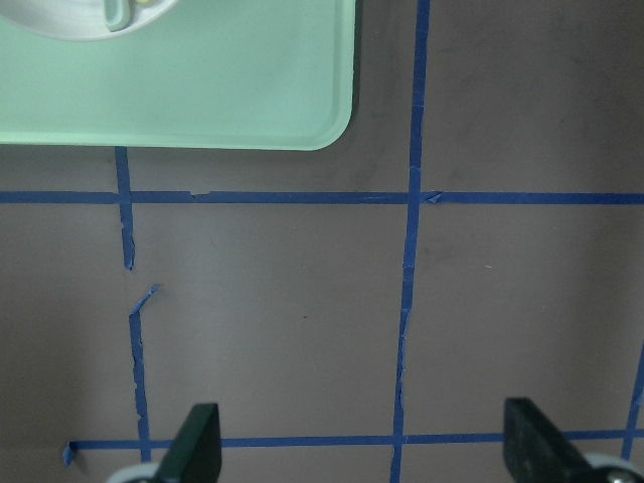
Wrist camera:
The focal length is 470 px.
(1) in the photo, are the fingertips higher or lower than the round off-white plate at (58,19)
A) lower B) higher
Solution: A
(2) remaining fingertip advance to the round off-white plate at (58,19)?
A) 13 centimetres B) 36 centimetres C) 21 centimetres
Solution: C
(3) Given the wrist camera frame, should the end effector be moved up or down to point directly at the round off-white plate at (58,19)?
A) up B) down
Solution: A
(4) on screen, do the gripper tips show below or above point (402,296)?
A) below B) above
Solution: A
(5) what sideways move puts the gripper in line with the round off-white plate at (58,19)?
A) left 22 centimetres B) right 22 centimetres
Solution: A
